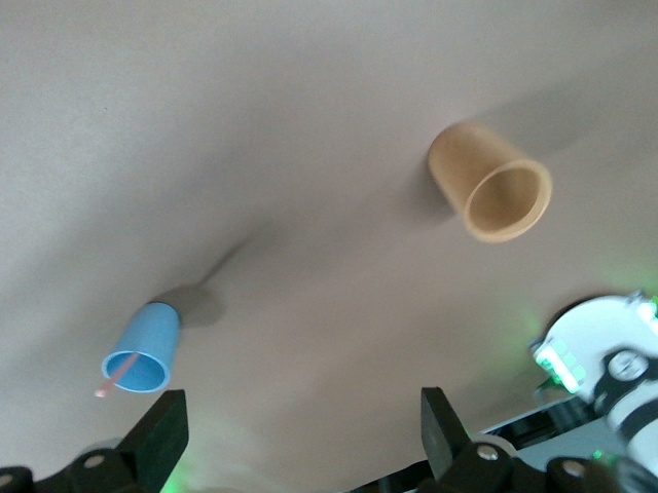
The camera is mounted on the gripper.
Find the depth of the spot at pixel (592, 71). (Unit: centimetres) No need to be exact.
43 centimetres
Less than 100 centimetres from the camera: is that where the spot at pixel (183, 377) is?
yes
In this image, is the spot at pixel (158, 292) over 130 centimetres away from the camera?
no
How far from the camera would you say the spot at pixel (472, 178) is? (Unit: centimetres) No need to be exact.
37 centimetres
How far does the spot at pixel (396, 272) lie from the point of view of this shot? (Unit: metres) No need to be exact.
0.56 metres
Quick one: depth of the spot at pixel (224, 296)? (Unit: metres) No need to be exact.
0.57 metres
